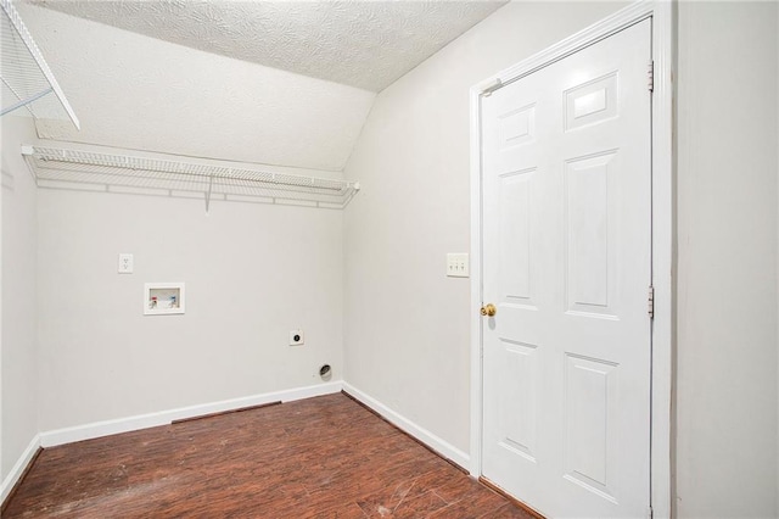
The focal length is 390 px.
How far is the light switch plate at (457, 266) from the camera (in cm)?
211.9
